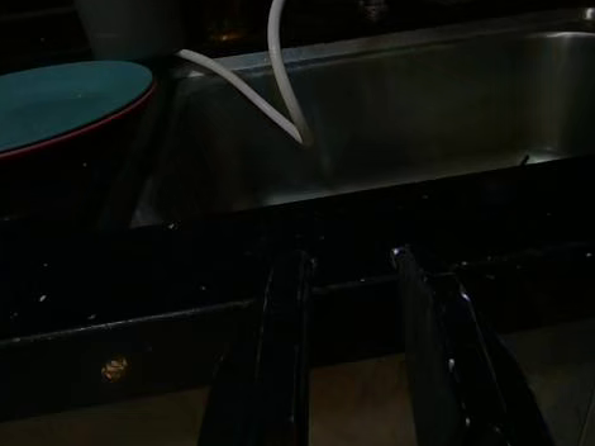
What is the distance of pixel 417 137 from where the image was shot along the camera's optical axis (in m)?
0.68

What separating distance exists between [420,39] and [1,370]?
22.49 inches

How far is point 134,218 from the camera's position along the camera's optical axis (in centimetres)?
34.5

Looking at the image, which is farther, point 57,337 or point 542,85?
point 542,85

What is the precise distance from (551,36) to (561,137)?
0.427 feet

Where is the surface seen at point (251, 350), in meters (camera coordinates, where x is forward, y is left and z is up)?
(0.077, 0.007, -0.019)

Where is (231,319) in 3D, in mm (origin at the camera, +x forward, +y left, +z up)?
(209, 26, -38)

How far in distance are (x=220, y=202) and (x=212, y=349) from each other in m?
0.42

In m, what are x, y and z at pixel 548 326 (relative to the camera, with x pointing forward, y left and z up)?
(0.230, -0.114, -0.047)

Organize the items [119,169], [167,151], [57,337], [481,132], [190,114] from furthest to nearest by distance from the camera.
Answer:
[481,132], [190,114], [167,151], [119,169], [57,337]

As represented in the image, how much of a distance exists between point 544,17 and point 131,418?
2.101 ft

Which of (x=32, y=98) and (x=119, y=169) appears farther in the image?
(x=32, y=98)

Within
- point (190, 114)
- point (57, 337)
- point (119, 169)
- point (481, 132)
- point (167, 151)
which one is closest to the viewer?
point (57, 337)

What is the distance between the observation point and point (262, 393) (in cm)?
7.1

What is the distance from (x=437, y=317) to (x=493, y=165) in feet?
2.23

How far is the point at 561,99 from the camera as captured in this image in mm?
635

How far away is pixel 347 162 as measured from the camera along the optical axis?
684 mm

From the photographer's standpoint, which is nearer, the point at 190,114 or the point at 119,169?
the point at 119,169

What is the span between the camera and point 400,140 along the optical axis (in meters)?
0.68

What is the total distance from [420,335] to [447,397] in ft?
0.06

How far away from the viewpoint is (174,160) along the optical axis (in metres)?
0.47

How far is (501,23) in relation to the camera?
0.62m

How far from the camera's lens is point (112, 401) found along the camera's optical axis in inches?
8.95
